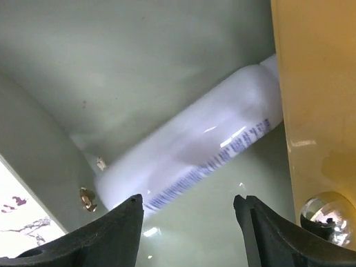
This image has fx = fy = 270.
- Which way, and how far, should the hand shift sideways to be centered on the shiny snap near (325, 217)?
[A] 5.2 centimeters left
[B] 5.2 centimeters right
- [B]
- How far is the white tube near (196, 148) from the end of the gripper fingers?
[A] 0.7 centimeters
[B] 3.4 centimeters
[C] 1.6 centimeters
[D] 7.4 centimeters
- [B]
